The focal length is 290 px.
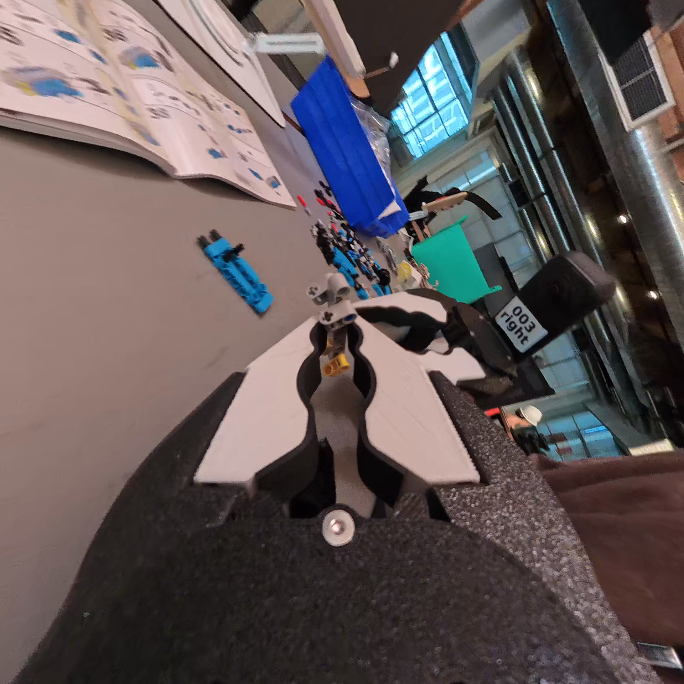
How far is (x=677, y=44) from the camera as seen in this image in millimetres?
2522

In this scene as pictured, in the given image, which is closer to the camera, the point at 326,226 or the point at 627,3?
the point at 326,226

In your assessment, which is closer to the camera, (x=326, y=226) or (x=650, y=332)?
(x=326, y=226)

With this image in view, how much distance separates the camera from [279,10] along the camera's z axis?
3.123 meters

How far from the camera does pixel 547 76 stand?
3966 millimetres

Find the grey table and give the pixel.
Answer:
(111, 296)

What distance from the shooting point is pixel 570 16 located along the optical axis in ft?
8.346

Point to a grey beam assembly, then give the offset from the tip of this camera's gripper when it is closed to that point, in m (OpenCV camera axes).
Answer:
(333,311), offset (-0.004, 0.002, -0.033)

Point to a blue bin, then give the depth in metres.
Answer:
(344,155), 0.536 metres

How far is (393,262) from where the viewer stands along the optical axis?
0.796m

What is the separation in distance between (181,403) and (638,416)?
708.9cm

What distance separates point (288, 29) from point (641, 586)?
4.798 meters

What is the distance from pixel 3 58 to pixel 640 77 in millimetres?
3929

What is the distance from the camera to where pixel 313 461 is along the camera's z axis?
0.240ft

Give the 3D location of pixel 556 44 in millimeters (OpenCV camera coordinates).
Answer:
(2705, -3758, 3623)

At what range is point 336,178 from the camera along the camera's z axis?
55.4 cm

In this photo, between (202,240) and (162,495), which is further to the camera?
(202,240)

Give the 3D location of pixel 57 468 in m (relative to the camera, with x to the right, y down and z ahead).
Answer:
(-0.094, 0.042, 0.095)

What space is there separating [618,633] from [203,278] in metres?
0.211

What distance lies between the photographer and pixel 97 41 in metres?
0.172
